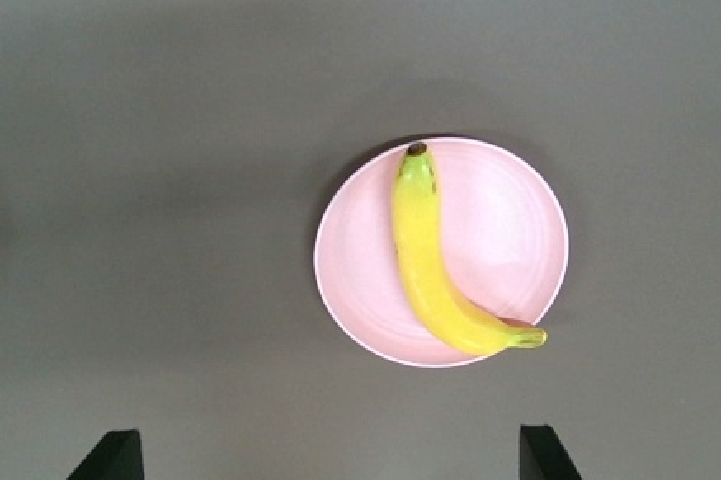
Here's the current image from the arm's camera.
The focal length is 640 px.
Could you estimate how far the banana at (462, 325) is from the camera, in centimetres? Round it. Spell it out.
fifty-two centimetres
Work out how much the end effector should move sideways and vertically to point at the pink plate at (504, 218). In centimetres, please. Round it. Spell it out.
twelve centimetres to the right / one centimetre up
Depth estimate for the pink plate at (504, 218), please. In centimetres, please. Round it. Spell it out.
fifty-one centimetres
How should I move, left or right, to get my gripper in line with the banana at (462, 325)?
right
